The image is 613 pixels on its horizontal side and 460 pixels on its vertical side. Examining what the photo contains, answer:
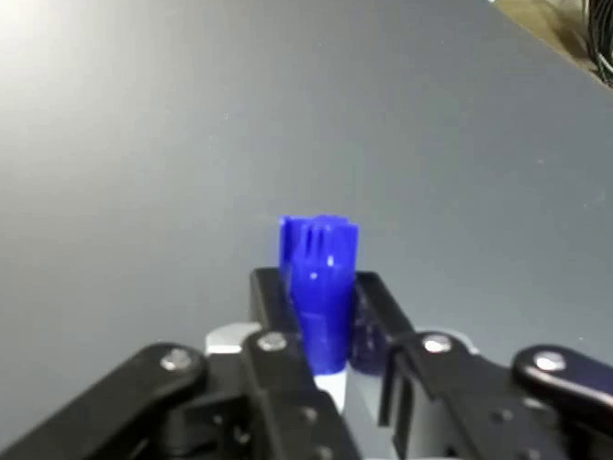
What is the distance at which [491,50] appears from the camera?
1.327ft

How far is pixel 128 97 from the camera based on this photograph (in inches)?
14.47

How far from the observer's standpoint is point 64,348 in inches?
12.93

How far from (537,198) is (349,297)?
0.804 feet

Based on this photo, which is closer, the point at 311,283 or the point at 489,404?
the point at 489,404

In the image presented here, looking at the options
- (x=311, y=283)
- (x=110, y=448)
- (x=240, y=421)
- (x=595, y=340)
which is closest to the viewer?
(x=110, y=448)

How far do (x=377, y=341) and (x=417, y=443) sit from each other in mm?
25

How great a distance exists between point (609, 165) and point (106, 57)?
28.3 cm

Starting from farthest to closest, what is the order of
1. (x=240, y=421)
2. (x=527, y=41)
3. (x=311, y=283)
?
(x=527, y=41) > (x=311, y=283) > (x=240, y=421)

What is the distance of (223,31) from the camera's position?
0.385m

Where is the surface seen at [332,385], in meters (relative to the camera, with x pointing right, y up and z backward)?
(0.006, -0.039, -0.172)

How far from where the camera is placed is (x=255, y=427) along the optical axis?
4.10 inches

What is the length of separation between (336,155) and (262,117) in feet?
0.150

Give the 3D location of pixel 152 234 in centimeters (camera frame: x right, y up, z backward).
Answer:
(-8.2, -0.2, -35.0)

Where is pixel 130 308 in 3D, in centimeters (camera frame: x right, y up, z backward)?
(-9.1, -4.0, -33.9)

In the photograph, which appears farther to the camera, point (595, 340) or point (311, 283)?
point (595, 340)

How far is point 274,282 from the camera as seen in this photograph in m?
0.160

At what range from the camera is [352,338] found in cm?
16.8

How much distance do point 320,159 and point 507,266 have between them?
11.2cm

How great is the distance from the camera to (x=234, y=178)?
0.364 metres

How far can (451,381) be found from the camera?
0.118 meters

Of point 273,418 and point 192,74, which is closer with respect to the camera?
point 273,418

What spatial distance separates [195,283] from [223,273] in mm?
16
